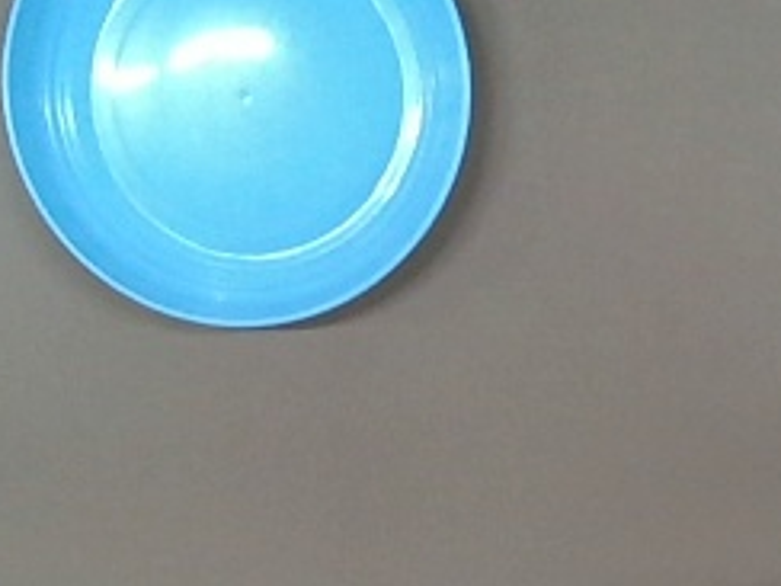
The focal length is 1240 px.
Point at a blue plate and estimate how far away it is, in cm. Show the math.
Pixel: (238, 62)
Edges: (4, 86), (468, 86)
Size in the image = 468 − 4 = 464 px
Physical size ≈ 19.8 cm
Distance = focal length × physical size / size in the image = 1240 × 19.8 / 464 = 52.9 cm
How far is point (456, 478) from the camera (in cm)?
57.5
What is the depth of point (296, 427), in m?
0.573
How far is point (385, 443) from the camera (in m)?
0.573
